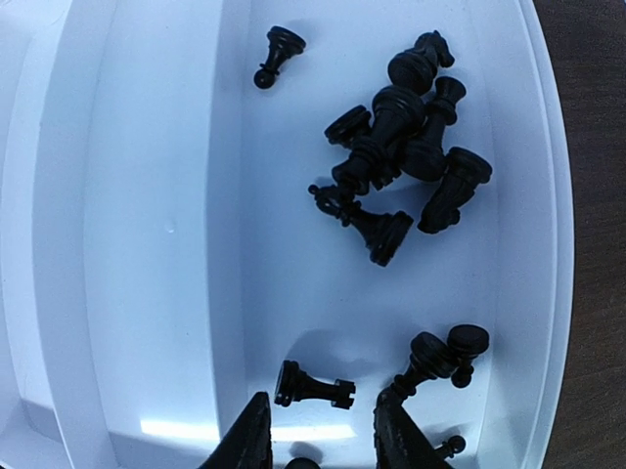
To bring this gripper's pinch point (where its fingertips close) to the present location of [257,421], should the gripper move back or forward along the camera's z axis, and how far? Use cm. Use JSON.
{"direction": "back", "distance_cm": 1.7}

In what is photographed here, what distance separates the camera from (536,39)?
3.06 inches

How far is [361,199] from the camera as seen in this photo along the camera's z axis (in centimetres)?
11.7

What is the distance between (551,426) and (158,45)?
0.216 metres

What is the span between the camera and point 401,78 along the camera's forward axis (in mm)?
107

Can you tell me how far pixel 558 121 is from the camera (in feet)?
0.252

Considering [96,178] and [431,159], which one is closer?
[431,159]

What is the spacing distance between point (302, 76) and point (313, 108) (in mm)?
15

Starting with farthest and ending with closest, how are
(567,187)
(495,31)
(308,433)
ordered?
(308,433)
(495,31)
(567,187)

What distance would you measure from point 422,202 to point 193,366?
0.110m

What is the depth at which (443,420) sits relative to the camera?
0.114 meters

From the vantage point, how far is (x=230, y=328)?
11.5cm

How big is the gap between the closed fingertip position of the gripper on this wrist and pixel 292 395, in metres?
0.017

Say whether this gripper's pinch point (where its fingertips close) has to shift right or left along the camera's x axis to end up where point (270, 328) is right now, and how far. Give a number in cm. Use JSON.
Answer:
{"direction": "left", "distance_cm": 1.9}

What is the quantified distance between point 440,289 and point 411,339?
0.070 feet

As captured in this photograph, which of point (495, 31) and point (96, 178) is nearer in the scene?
point (495, 31)

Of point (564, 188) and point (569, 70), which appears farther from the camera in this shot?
point (569, 70)

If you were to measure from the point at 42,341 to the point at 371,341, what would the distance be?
0.131 metres

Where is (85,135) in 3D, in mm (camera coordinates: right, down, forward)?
(-109, -45, 125)

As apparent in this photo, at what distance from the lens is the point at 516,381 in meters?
0.093

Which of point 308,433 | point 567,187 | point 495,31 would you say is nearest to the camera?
point 567,187

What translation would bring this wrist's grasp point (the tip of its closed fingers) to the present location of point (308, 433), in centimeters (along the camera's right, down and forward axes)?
(-0.5, 2.7, 2.6)

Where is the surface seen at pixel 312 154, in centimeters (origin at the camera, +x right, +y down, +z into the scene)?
(-0.2, -2.8, 11.8)

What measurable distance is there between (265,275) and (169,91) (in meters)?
0.088

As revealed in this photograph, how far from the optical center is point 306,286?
0.118 metres

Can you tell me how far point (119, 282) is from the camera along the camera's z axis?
0.409 ft

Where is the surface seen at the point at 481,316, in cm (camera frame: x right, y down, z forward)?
(6.3, 3.2, 11.4)
